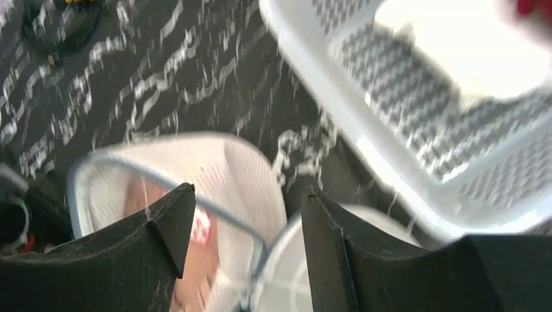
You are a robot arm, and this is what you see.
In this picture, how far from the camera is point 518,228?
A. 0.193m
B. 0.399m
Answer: A
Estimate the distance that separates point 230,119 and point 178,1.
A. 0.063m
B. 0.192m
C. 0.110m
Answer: B
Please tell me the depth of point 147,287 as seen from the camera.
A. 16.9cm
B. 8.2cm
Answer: B
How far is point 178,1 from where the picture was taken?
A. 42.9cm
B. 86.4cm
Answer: A
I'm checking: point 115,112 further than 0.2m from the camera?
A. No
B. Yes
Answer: B
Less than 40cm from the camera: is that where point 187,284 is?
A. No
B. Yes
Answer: B
